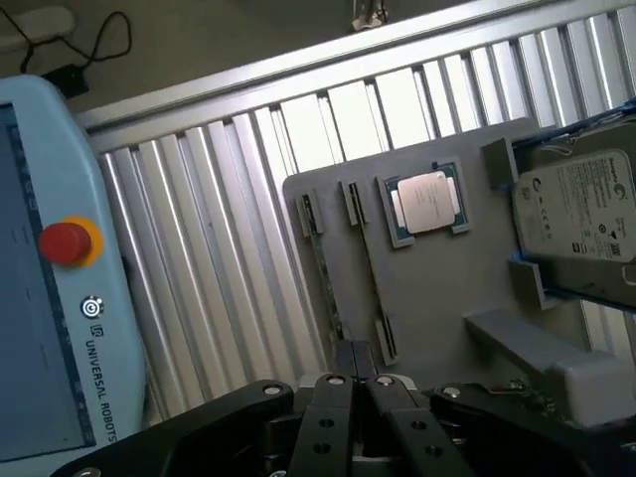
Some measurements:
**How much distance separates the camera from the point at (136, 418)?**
0.294 m

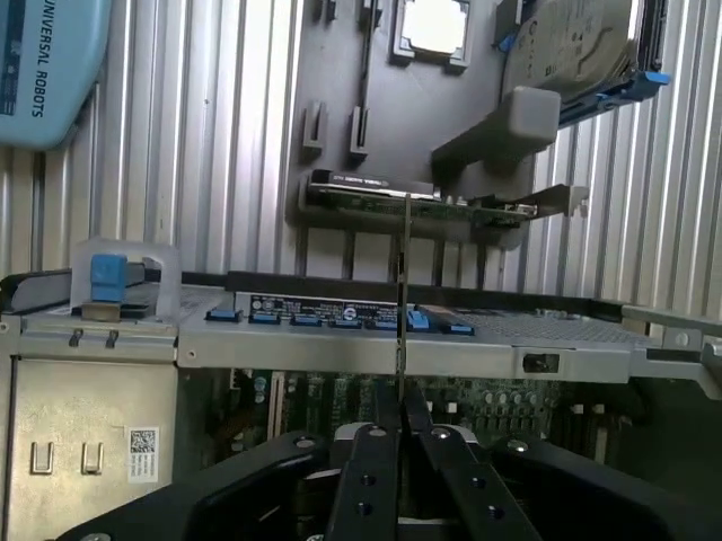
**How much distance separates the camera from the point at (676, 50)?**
0.416 m

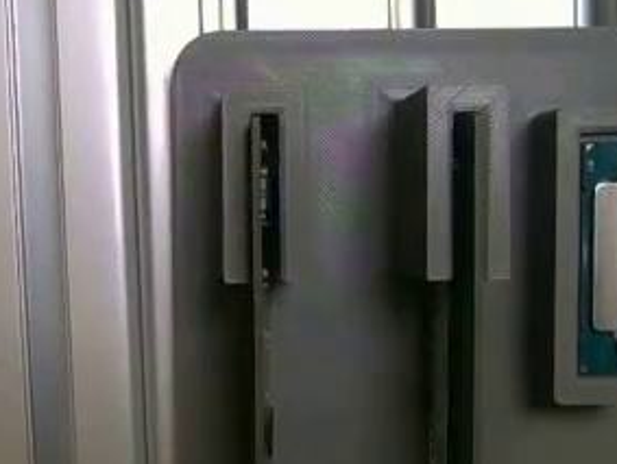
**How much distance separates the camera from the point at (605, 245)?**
0.172 m

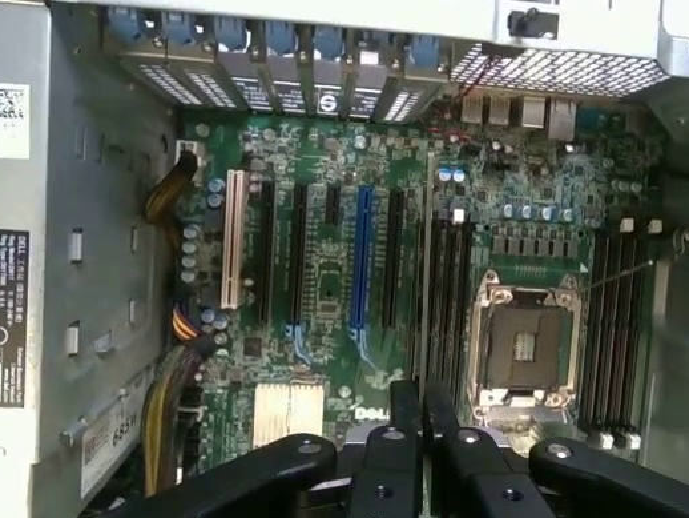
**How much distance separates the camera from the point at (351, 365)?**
0.349 m

